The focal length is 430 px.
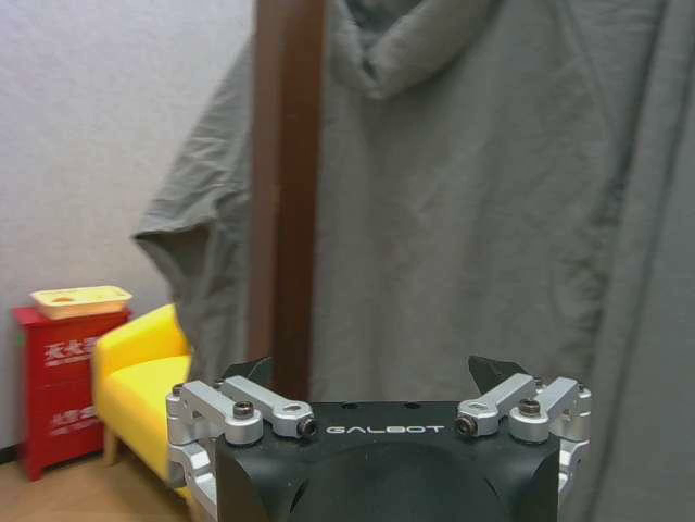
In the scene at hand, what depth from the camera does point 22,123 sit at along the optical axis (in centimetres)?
143.5

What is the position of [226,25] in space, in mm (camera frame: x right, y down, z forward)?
(-545, -1070, 1889)

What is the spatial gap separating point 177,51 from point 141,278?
950mm

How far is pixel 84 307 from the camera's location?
1.50 metres

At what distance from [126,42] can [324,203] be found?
1.65m

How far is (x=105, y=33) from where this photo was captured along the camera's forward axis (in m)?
1.56

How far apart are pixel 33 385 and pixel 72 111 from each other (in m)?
0.96

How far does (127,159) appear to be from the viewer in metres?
1.68

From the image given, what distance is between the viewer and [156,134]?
1747mm

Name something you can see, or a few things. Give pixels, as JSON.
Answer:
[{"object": "grey hoodie", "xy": [490, 218]}]

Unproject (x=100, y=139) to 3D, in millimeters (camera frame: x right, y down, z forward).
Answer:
(-937, -478, 1603)

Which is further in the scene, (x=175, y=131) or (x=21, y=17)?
(x=175, y=131)

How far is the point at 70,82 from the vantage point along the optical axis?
1.51m

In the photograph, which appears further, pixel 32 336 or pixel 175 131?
pixel 175 131

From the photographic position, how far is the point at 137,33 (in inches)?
64.23

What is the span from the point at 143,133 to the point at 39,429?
3.756ft

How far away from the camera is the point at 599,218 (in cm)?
25.8
